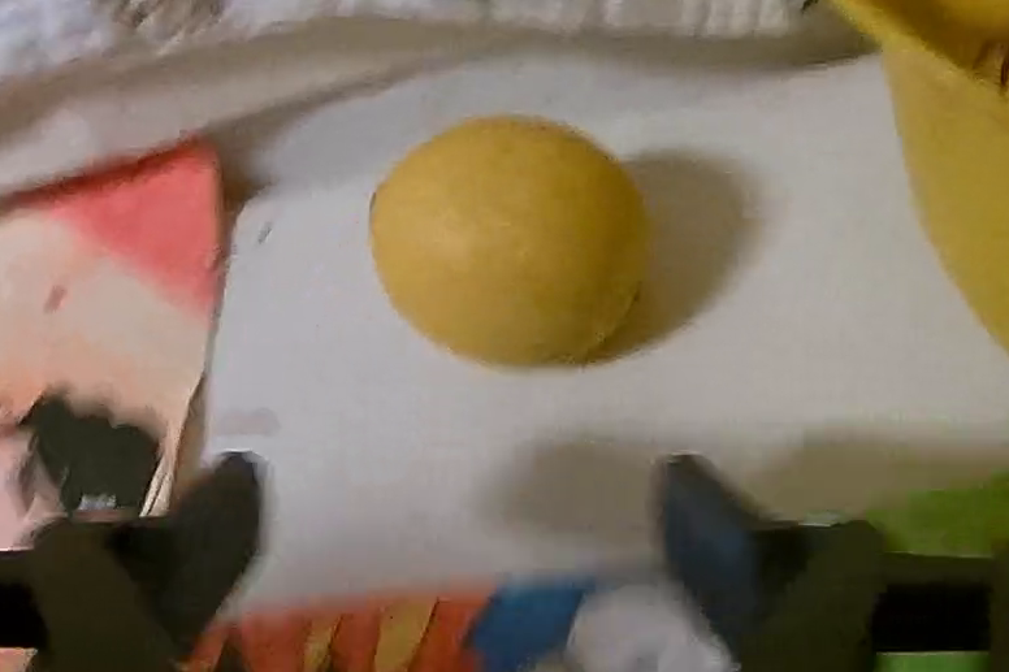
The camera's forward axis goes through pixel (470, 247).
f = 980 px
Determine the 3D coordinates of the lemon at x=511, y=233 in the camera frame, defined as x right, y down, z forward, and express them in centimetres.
1.0, -0.1, 18.9
